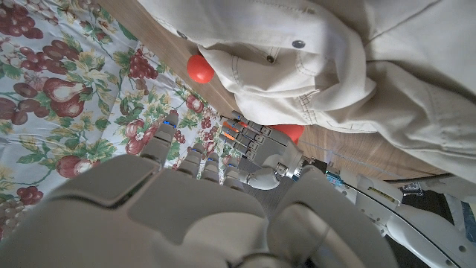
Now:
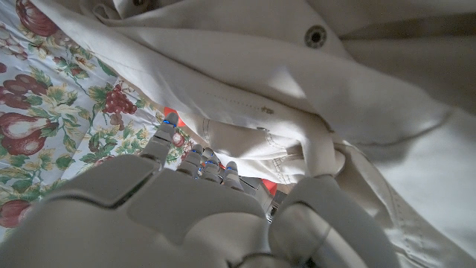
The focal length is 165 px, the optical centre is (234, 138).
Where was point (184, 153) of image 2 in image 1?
[203, 120]
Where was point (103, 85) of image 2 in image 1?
[126, 50]
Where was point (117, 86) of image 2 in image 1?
[139, 51]
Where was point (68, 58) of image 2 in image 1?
[93, 22]
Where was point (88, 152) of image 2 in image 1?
[120, 115]
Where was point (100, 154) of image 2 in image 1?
[131, 117]
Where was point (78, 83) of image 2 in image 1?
[104, 48]
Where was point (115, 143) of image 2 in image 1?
[142, 107]
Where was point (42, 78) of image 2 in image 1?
[73, 44]
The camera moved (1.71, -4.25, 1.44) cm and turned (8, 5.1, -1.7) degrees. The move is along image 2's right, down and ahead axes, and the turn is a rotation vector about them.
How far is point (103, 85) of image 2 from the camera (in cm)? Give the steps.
Match in image 1: (126, 50)
Lens distortion: small, but non-square pixels can throw off triangulation
Depth ≈ 47.0 cm
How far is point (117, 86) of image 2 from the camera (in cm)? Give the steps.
Match in image 1: (139, 51)
Lens distortion: small, but non-square pixels can throw off triangulation
Depth ≈ 49.1 cm
